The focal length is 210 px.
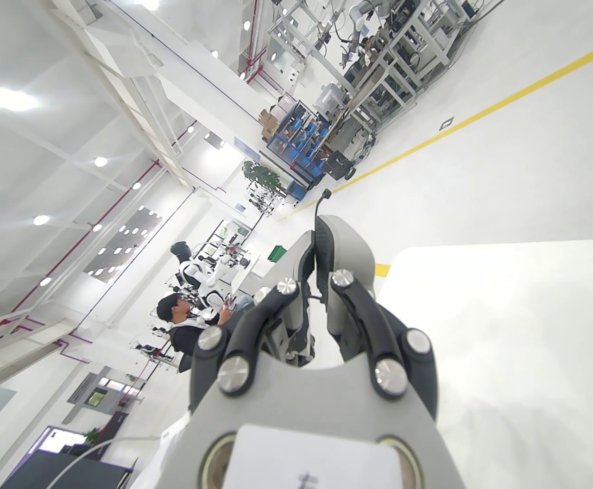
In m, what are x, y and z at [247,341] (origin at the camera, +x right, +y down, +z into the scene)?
(-0.021, 0.036, 0.066)

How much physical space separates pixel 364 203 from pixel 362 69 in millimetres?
2849

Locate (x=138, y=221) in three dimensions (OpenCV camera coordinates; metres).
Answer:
(-5.080, -0.218, 5.965)

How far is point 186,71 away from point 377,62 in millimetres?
3647

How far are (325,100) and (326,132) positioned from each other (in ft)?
1.841

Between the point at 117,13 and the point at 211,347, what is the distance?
6111mm

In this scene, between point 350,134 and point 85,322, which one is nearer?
point 350,134

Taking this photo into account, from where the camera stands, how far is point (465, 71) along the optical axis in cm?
245.6

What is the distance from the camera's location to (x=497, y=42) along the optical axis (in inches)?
87.00

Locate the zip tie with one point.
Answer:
[326,194]

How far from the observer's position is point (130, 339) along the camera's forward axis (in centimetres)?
536.5

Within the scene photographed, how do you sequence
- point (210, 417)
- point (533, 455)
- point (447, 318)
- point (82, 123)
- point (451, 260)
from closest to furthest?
point (210, 417) → point (533, 455) → point (447, 318) → point (451, 260) → point (82, 123)

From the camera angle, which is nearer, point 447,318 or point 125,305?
point 447,318

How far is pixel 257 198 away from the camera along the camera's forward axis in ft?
21.448

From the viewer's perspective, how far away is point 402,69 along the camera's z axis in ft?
10.635

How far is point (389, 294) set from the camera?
48.3cm

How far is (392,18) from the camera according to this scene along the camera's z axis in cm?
294.0

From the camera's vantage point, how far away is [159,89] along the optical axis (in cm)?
475.5
